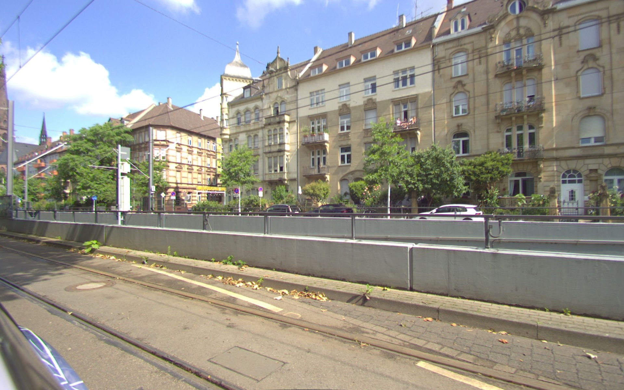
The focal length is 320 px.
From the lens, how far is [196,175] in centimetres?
6654

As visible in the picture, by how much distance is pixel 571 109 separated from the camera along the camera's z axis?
2474 centimetres

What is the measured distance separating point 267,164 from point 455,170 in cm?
2412

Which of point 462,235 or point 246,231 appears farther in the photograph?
point 246,231

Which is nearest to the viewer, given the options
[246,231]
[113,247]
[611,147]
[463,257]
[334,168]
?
[113,247]

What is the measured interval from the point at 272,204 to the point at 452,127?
65.4 ft

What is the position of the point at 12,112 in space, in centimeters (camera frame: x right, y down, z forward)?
(-1620, -433, 1784)

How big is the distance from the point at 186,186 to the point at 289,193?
31850mm

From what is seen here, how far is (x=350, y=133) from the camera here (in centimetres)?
3569

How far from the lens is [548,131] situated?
83.2 ft

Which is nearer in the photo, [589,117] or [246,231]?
[246,231]

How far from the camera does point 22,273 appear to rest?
752cm

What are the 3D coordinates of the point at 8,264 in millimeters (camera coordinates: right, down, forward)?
(-8081, 1865, 8782)

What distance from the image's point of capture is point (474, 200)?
93.3ft

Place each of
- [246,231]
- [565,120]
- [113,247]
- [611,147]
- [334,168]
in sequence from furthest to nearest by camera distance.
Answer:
[334,168] → [565,120] → [611,147] → [246,231] → [113,247]

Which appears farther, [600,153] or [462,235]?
[600,153]

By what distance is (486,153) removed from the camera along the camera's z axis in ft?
89.8

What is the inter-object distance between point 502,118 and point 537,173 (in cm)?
518

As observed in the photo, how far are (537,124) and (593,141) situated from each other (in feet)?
12.4

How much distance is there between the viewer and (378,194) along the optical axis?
29670 millimetres

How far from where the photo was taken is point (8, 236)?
15.9m

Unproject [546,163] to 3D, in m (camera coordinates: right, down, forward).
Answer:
(18.74, -2.33, 25.41)

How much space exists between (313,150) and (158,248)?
31.0m
